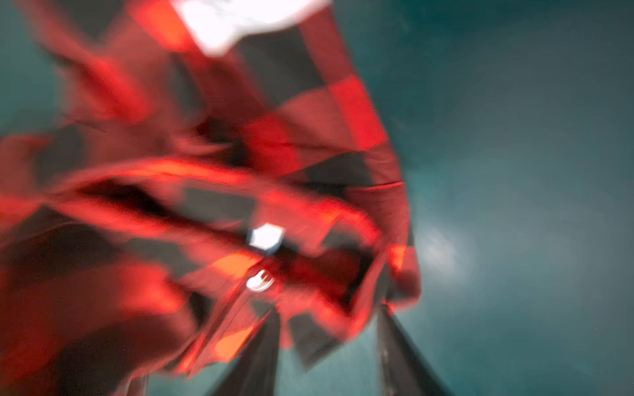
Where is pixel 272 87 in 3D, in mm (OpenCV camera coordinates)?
(-28, -57, 128)

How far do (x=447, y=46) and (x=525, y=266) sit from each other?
137 millimetres

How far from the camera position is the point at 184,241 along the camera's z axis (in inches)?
5.32

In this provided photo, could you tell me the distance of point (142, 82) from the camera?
0.13 meters

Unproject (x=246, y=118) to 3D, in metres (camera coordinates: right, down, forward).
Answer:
(-0.045, -0.042, 0.137)

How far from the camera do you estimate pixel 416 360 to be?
0.202 ft

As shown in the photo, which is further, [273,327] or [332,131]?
[332,131]

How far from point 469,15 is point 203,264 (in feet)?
0.66

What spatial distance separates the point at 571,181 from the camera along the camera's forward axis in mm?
126

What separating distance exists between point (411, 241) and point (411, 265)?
1.6cm

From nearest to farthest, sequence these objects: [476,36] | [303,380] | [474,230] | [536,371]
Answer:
[476,36] → [474,230] → [536,371] → [303,380]

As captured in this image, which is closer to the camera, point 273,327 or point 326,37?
point 273,327

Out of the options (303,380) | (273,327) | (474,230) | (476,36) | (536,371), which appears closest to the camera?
(273,327)

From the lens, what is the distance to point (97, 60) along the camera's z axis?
0.13 m

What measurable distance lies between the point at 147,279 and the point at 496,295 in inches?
9.58

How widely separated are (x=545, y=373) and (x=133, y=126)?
325 millimetres

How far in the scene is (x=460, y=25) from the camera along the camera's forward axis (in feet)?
0.38

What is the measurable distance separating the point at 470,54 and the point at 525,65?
1.09 inches

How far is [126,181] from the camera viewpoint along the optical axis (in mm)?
128

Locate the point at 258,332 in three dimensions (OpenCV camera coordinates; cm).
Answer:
(-2.1, 4.4, 7.5)

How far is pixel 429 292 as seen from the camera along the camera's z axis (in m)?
0.16

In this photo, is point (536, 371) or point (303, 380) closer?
point (536, 371)

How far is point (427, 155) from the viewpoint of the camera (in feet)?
0.44
